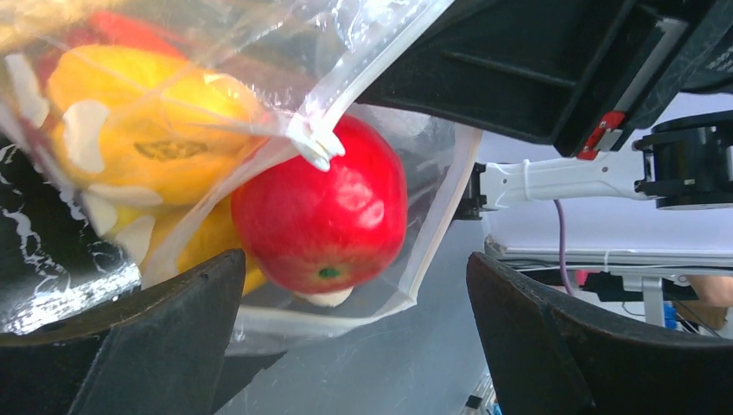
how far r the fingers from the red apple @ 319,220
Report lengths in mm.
26mm.
